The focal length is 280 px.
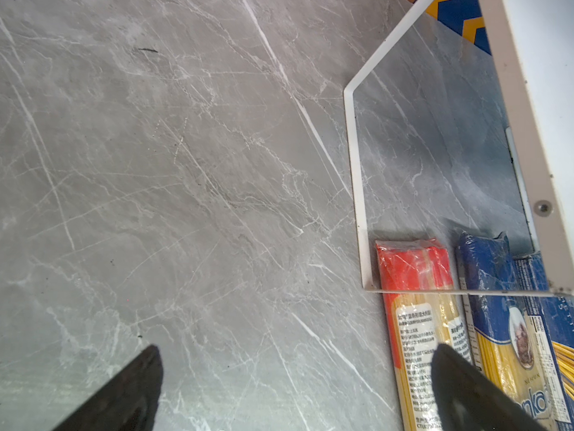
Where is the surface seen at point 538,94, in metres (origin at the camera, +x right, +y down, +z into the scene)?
(0.132, -0.060, 0.137)

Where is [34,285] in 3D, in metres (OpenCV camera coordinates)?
(-0.161, 0.041, 0.187)

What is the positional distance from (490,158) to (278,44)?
32.5 cm

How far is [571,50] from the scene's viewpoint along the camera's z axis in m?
0.163

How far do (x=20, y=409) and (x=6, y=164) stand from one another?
14.4 cm

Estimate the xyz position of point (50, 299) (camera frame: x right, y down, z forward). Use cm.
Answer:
(-15.2, 5.0, 18.8)

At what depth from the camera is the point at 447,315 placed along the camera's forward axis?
0.256m

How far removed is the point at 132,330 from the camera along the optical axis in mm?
200

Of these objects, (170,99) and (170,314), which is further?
(170,99)

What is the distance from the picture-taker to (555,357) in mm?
293

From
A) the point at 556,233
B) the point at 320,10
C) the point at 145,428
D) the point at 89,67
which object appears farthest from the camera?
the point at 320,10

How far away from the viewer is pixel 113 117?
0.731 ft

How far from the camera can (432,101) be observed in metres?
0.360

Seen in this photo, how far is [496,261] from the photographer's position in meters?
0.297

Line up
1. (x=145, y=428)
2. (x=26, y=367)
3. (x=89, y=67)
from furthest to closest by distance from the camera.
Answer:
(x=89, y=67), (x=26, y=367), (x=145, y=428)

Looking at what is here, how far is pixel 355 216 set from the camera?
0.922 feet

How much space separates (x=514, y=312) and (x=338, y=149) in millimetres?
248

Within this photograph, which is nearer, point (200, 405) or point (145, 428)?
point (145, 428)

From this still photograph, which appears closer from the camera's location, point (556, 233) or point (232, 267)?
point (556, 233)

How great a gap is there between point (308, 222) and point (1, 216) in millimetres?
217

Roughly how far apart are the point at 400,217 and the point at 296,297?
0.145 m

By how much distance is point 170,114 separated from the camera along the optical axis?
0.782 ft

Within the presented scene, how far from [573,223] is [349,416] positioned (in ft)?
0.685
